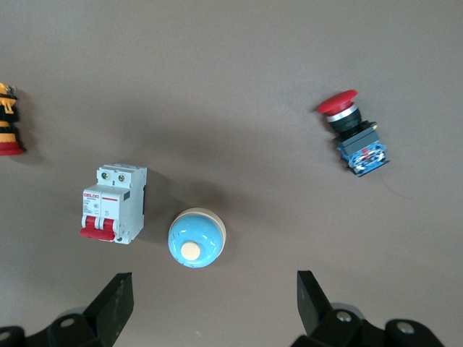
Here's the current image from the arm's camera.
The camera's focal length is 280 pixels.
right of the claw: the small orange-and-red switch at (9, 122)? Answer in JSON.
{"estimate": false}

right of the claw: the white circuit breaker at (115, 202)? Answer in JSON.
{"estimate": false}

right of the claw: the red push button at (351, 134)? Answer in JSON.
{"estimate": true}

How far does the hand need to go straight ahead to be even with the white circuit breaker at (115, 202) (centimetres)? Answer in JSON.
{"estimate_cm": 9.5}

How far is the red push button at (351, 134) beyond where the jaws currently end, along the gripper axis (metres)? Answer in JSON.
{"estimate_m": 0.111}

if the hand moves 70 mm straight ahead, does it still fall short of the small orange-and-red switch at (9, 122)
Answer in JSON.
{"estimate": true}

